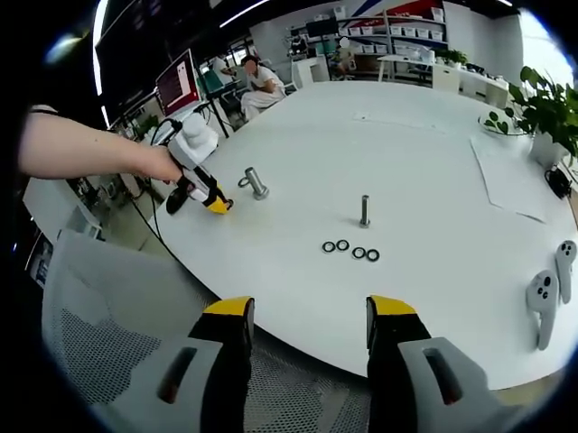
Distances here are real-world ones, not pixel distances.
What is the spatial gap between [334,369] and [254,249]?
21.7cm

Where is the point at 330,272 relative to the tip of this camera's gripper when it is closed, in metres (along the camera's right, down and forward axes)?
(0.025, 0.022, 0.118)

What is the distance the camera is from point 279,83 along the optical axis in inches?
78.96

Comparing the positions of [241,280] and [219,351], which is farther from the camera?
[241,280]

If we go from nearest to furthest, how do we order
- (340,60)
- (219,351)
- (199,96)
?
1. (219,351)
2. (199,96)
3. (340,60)

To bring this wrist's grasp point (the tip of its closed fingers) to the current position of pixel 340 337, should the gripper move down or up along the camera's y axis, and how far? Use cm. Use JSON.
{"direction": "down", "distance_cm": 8.9}

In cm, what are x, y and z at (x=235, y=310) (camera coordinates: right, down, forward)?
(-3.6, 5.1, 8.7)

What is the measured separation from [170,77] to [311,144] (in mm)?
740

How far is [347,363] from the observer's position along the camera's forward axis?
0.536ft

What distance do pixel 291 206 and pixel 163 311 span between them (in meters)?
0.291

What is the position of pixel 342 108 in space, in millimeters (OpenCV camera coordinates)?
(142, -380, 598)

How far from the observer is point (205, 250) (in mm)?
326

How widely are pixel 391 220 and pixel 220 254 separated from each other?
29.0 centimetres

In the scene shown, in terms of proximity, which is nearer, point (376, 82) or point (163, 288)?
point (163, 288)

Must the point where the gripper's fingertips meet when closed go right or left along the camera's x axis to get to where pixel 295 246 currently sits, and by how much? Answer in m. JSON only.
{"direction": "left", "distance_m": 0.022}

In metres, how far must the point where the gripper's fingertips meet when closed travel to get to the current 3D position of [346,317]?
0.109

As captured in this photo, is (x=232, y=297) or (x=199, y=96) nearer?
(x=232, y=297)

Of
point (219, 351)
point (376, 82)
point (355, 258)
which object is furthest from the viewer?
point (376, 82)

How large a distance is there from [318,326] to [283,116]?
0.695 metres

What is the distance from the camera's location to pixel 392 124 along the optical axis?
0.461 m

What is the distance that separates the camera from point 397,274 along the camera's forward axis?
0.714 ft

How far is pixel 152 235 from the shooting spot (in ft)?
5.750

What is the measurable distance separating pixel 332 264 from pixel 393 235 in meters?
0.098

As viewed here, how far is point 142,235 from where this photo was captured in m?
1.838

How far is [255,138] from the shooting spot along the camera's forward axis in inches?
23.21

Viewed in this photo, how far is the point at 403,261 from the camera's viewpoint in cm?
22.7

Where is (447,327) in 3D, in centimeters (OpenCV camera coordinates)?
(17.6, 13.7, 15.1)
